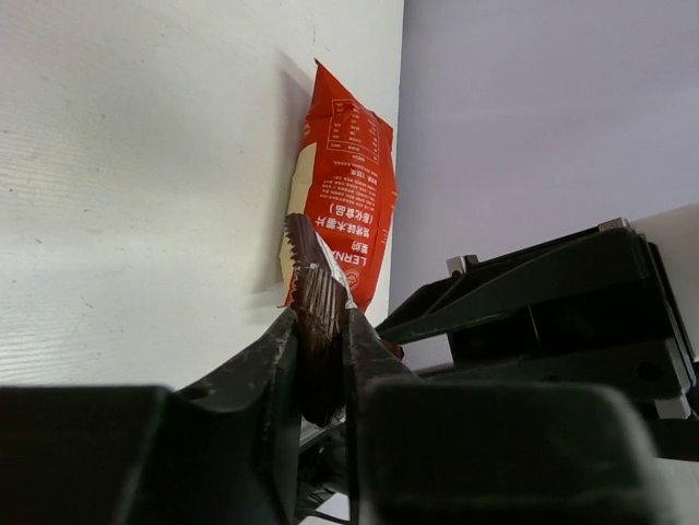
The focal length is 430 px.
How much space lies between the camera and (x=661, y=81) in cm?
62.7

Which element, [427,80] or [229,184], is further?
[427,80]

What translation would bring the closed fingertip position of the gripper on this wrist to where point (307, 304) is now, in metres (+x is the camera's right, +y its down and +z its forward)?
(-0.005, -0.005, -0.018)

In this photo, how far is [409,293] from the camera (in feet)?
2.705

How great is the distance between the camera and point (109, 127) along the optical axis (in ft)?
1.018

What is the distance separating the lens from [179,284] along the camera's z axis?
0.375 metres

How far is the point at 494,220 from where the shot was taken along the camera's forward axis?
747 mm

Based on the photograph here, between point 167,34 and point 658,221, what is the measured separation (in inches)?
14.36

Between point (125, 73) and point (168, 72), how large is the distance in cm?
4.1

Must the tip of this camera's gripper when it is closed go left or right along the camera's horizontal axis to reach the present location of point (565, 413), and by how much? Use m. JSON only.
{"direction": "right", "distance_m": 0.022}

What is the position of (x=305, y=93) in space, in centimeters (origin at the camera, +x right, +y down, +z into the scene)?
(-4.4, -20.9, 51.7)

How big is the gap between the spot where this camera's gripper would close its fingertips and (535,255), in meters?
0.091

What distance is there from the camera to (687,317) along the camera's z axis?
0.167 meters

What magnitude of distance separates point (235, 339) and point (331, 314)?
33.2cm

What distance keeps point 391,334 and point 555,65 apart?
712 millimetres

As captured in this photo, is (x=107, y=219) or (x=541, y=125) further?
(x=541, y=125)

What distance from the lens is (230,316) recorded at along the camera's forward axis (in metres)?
0.433

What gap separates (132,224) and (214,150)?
11.0 centimetres

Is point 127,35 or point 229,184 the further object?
point 229,184

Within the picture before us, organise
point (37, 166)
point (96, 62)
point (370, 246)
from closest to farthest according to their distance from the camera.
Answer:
point (37, 166), point (96, 62), point (370, 246)

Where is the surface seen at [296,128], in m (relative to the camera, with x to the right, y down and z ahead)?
(-0.053, -0.163, 0.507)

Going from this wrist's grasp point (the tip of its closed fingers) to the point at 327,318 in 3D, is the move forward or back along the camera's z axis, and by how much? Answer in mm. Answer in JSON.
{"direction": "back", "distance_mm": 20}

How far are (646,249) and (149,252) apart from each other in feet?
1.080

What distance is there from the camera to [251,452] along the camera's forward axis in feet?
0.198

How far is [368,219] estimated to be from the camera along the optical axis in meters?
0.486

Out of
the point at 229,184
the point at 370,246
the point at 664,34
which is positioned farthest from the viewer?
the point at 664,34

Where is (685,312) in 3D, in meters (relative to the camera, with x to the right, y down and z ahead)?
(0.136, 0.018, 0.167)
